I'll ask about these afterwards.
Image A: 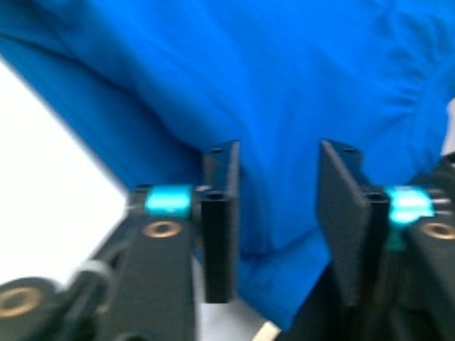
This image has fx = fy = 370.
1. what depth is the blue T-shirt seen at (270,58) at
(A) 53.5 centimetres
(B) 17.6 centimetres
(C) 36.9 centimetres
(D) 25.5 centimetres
(B)
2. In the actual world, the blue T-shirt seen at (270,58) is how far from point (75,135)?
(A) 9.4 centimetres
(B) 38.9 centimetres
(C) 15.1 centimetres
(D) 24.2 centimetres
(A)
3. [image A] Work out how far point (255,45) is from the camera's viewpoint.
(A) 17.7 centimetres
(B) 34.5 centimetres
(A)
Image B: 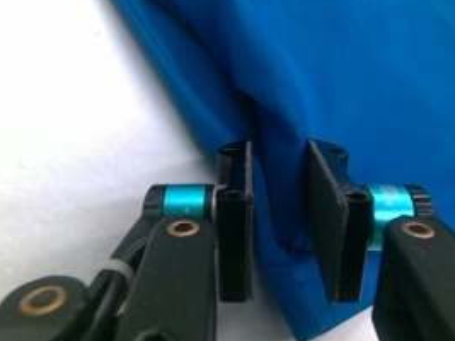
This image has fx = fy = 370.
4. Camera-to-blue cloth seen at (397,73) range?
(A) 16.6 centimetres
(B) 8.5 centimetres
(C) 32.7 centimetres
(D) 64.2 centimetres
(A)
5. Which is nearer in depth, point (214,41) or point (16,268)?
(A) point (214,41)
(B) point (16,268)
(B)
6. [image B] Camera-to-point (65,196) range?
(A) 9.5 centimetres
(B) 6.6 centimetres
(A)
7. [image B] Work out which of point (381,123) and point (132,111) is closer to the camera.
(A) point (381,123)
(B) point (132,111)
(B)
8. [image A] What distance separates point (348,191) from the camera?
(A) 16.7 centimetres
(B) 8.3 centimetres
(B)
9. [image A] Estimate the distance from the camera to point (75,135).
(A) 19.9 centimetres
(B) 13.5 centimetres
(B)
